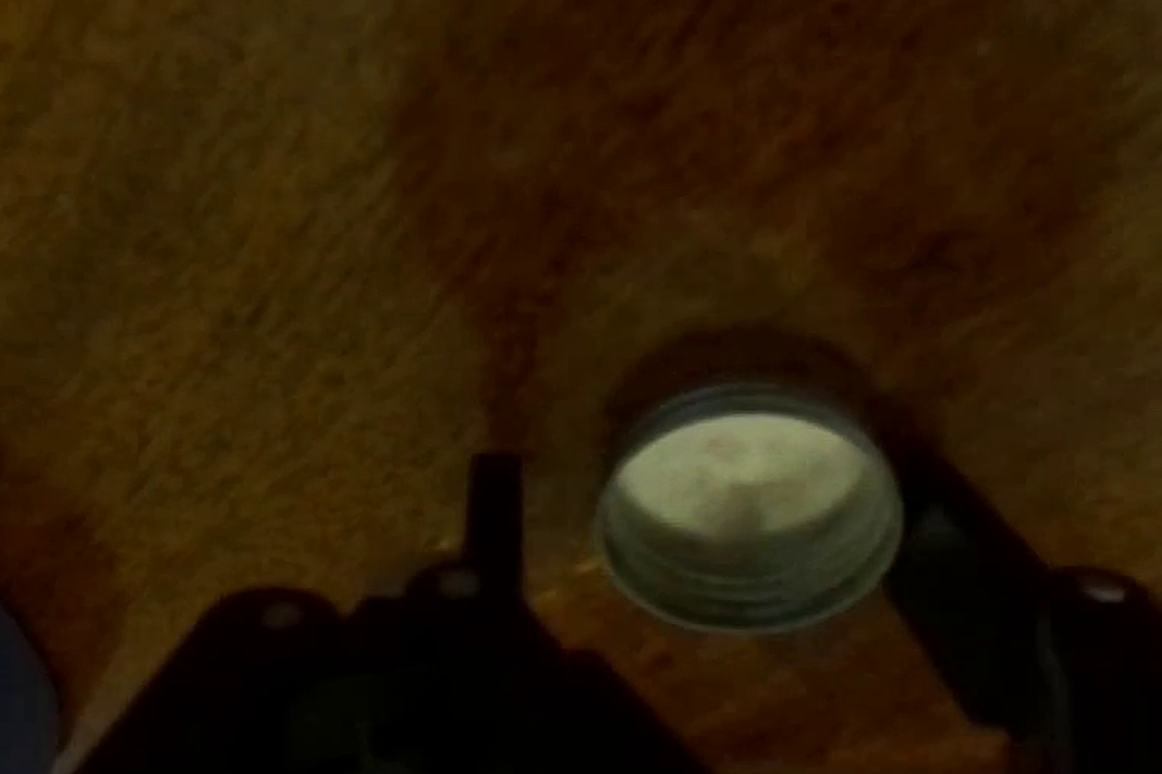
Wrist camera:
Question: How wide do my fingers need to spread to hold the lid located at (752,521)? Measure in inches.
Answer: 1.7

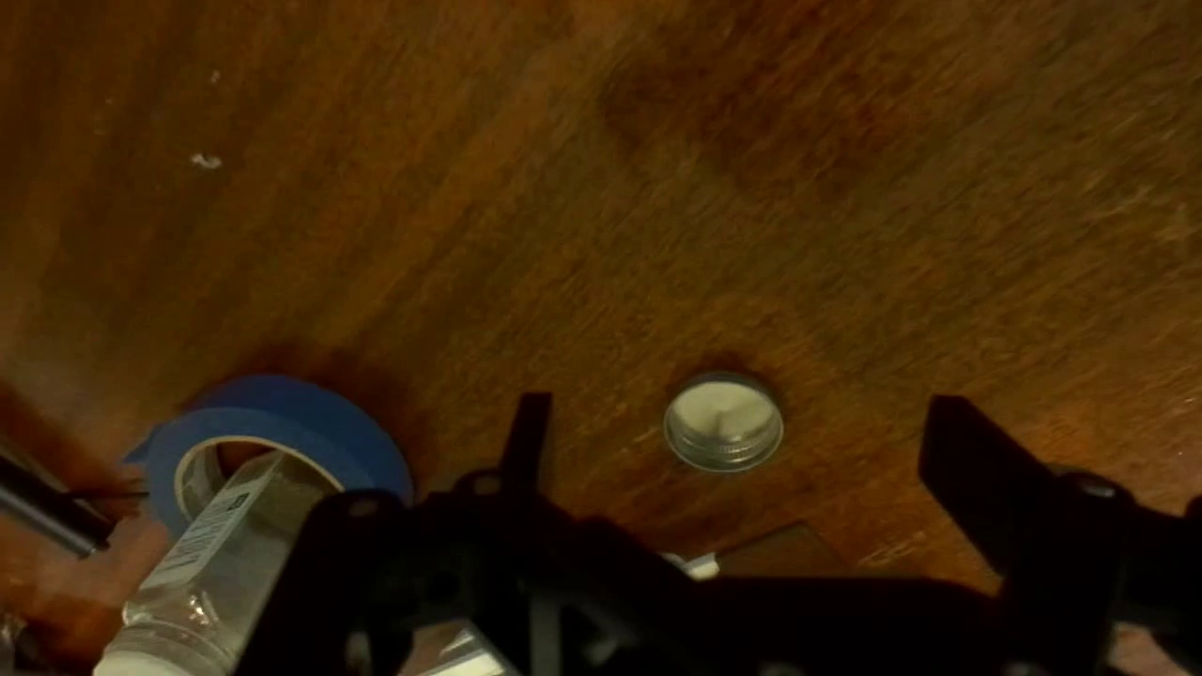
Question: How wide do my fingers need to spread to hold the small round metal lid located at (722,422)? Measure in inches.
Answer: 1.8

